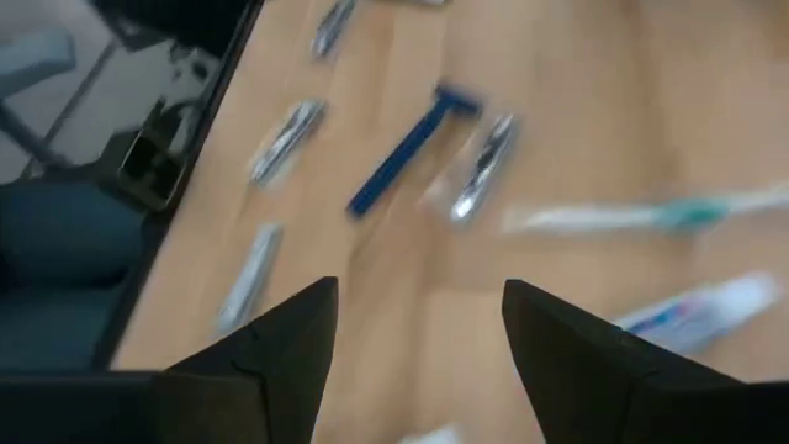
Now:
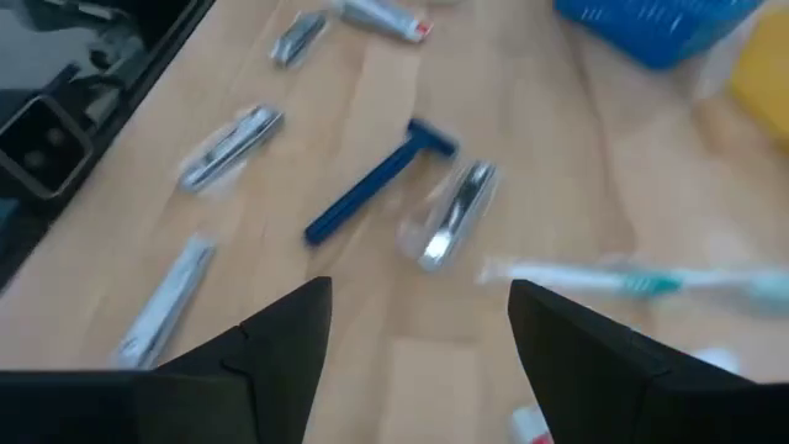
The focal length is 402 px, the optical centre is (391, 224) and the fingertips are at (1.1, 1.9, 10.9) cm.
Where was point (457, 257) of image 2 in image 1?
[485, 211]
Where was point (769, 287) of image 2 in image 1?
out of view
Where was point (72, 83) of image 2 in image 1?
[163, 114]
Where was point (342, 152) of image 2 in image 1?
[379, 127]
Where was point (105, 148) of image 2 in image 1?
[194, 162]
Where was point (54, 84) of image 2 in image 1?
[151, 118]
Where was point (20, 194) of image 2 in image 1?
[145, 208]
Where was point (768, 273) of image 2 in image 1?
out of view
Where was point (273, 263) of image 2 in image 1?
[327, 235]
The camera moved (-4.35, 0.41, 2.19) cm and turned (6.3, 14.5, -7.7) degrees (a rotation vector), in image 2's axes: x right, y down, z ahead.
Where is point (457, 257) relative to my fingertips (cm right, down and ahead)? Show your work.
In image 1: (485, 211)
Lens distortion: small
With the camera's turn undone = (485, 211) rotated by (-6.3, -14.5, 7.7) degrees = (380, 261)
Disparity in x = 380 - 457 = -77 px
Pixels from centre = 380 - 391 = -11 px
Depth = (focal length * move right - pixels from centre * move ahead) / disparity = (402 * (-4.35) - (-11) * 2.19) / (-77) = (-1748.7 - (-24.09)) / (-77) = -1724.61 / (-77) = 22.4 cm
Right of the camera = (x - centre x) * depth / focal length = (457 - 391) * 22.4 / 402 = 3.7 cm
Down from the camera = (y - centre y) * depth / focal length = (257 - 224) * 22.4 / 402 = 1.8 cm
From the fingertips = (right, down, depth) - fingertips = (3.7, 1.8, 22.4) - (1.1, 1.9, 10.9) = (2.6, -0.1, 11.5) cm
Between the fingers? no
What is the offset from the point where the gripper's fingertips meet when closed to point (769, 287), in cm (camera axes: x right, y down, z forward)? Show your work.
In image 1: out of view, so can't triangulate
Depth by eye ~ 20.9 cm
Right of the camera ~ 19.9 cm
Down from the camera ~ 3.3 cm
From the fingertips = (right, down, depth) - fingertips = (19.9, 3.3, 20.9) - (1.1, 1.9, 10.9) = (18.8, 1.4, 10.0) cm
Between the fingers? no
